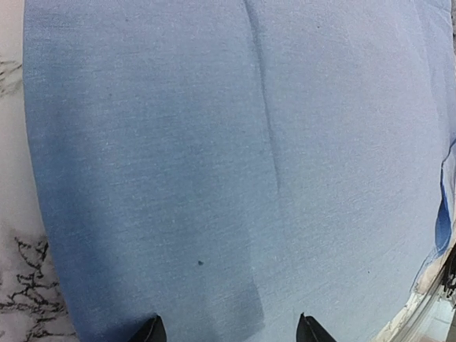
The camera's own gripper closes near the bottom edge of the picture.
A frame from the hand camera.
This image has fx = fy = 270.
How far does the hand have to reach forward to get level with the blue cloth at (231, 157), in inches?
1.5
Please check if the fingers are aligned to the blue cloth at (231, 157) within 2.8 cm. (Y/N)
N
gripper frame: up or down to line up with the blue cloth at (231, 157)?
up
